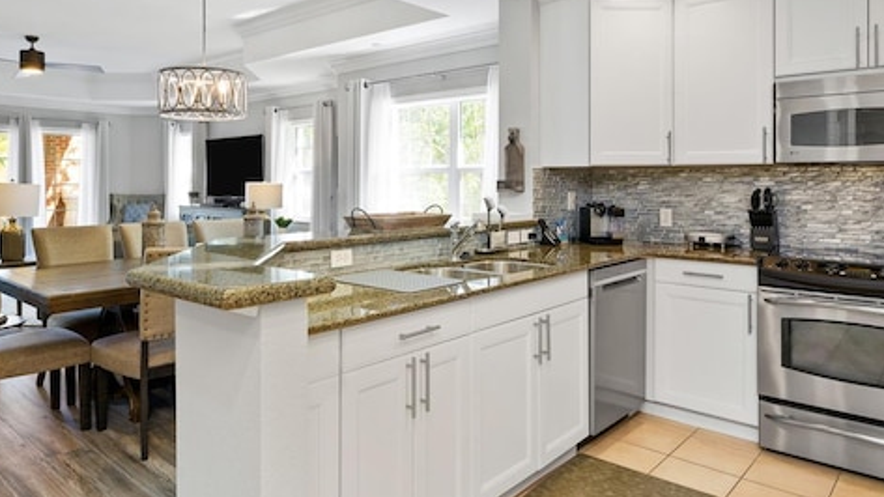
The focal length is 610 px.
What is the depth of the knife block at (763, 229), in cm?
334.4
